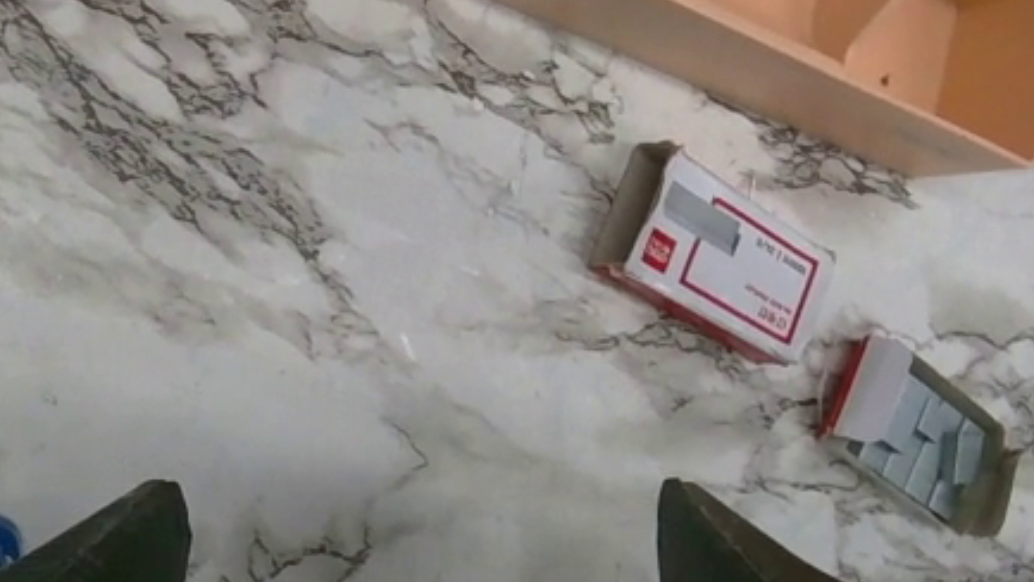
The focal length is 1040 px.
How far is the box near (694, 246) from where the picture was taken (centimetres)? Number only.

28

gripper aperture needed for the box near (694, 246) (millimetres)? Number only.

39

